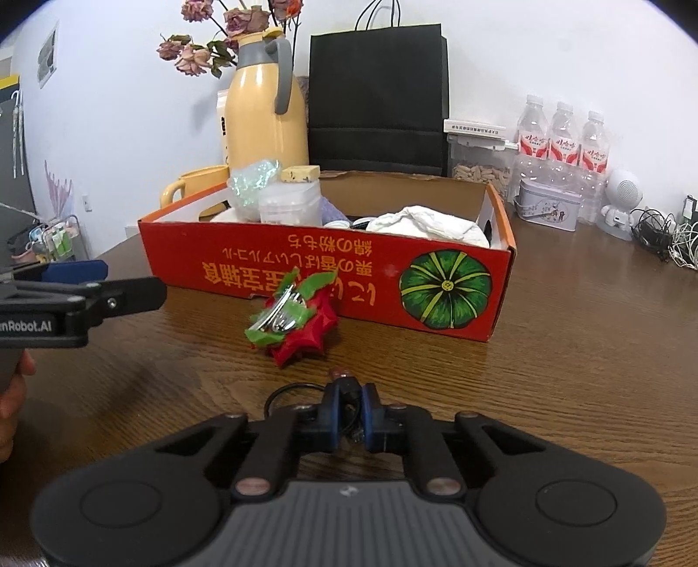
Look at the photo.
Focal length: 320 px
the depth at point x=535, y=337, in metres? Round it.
0.22 m.

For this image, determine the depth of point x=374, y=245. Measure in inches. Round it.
8 in.

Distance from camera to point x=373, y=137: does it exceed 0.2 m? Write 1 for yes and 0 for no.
1

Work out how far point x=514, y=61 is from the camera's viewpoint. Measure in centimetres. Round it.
42 cm.

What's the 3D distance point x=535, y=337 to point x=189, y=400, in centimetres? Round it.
25 cm.

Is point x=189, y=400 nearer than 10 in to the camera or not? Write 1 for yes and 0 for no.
1

